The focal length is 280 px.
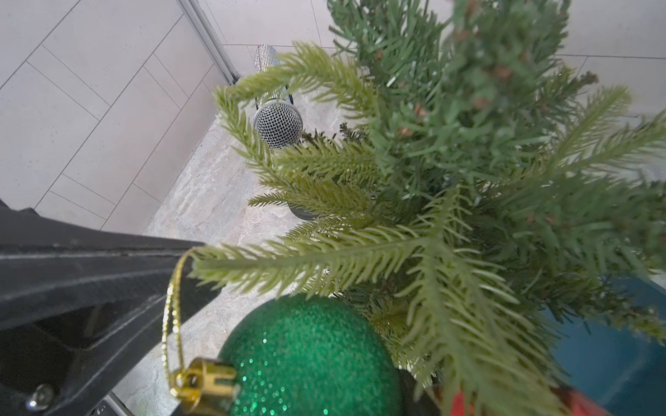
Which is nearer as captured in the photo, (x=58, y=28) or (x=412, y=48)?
(x=412, y=48)

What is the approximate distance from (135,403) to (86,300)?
0.54 meters

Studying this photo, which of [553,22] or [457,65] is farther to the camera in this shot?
[553,22]

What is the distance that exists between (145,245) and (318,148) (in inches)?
3.31

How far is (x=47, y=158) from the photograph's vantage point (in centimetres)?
45.8

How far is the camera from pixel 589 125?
17.1 cm

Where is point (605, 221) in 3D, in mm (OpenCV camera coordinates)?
(95, 5, 109)

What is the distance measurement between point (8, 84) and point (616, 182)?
70.5 cm

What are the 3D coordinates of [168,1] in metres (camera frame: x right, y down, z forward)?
(-0.350, -0.406, 0.571)

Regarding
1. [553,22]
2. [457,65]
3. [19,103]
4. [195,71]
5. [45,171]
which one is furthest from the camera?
[195,71]

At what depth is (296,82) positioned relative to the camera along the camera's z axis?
0.396 ft

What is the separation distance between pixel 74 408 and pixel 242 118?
12.0 cm

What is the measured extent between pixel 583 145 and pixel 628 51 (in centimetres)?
38.4

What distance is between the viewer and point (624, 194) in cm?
11.1

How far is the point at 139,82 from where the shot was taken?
0.56 m

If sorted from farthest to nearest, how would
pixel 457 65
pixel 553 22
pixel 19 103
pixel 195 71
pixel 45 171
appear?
1. pixel 195 71
2. pixel 45 171
3. pixel 19 103
4. pixel 553 22
5. pixel 457 65

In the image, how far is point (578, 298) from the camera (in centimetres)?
16.0

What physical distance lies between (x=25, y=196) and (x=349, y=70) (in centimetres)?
64.1

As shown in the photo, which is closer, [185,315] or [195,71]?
[185,315]

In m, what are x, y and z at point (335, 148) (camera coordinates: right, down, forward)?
(0.000, -0.026, 0.136)

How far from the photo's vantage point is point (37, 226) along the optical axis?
0.08 meters

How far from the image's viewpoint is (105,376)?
0.283ft

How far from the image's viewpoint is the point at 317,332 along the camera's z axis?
0.07 metres
